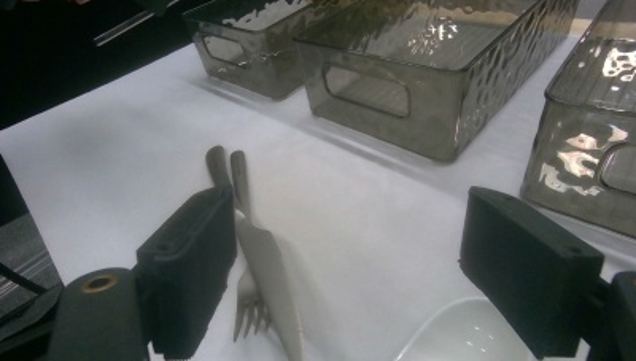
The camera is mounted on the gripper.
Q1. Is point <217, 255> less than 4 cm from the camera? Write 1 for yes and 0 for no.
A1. 0

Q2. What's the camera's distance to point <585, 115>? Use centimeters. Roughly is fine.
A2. 17 cm

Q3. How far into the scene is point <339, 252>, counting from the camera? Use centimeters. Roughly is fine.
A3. 22 cm

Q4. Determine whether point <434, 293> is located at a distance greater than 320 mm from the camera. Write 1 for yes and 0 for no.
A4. 0

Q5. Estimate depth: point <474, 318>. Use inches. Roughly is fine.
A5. 7 in

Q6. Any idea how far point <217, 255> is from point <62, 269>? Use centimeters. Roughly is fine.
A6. 24 cm

